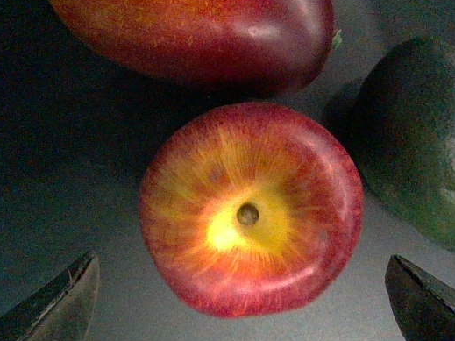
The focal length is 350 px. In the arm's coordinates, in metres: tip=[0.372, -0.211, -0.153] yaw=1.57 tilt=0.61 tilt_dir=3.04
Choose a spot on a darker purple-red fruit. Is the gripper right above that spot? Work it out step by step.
Darker purple-red fruit: pixel (196, 21)
Where the gripper would land: (240, 265)
Error right in the image ≈ -0.014 m
Error up in the image ≈ 0.070 m
Image right, in the arm's axes = (cos(yaw), sin(yaw)) = (cos(1.57), sin(1.57)) = (0.001, 1.000)
Image up, in the arm's axes = (-sin(yaw), cos(yaw)) = (-1.000, 0.001)
Move = error right × image right + error up × image up = -0.014 × (0.001, 1.000) + 0.070 × (-1.000, 0.001) = (-0.070, -0.014) m
Goal = tip + move = (0.372, -0.211) + (-0.070, -0.014) = (0.302, -0.225) m
Distance to move = √((-0.070)² + (-0.014)²) = 0.071 m
Lined up (within 0.02 m)? 0.071 ≥ 0.02, so no
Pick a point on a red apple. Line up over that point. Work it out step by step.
Red apple: pixel (250, 208)
Where the gripper would land: (240, 265)
Error right in the image ≈ 0.003 m
Error up in the image ≈ 0.017 m
Image right, in the arm's axes = (cos(yaw), sin(yaw)) = (cos(1.57), sin(1.57)) = (0.001, 1.000)
Image up, in the arm's axes = (-sin(yaw), cos(yaw)) = (-1.000, 0.001)
Move = error right × image right + error up × image up = 0.003 × (0.001, 1.000) + 0.017 × (-1.000, 0.001) = (-0.017, 0.003) m
Goal = tip + move = (0.372, -0.211) + (-0.017, 0.003) = (0.355, -0.208) m
Distance to move = √((-0.017)² + 0.003²) = 0.017 m
Lined up before moving (within 0.02 m)? 0.017 < 0.02, so yes
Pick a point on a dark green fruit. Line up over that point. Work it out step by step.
Dark green fruit: pixel (432, 140)
Where the gripper would land: (240, 265)
Error right in the image ≈ 0.067 m
Error up in the image ≈ 0.041 m
Image right, in the arm's axes = (cos(yaw), sin(yaw)) = (cos(1.57), sin(1.57)) = (0.001, 1.000)
Image up, in the arm's axes = (-sin(yaw), cos(yaw)) = (-1.000, 0.001)
Move = error right × image right + error up × image up = 0.067 × (0.001, 1.000) + 0.041 × (-1.000, 0.001) = (-0.041, 0.067) m
Goal = tip + move = (0.372, -0.211) + (-0.041, 0.067) = (0.331, -0.144) m
Distance to move = √((-0.041)² + 0.067²) = 0.079 m
Lined up before moving (within 0.02 m)? 0.079 ≥ 0.02, so no
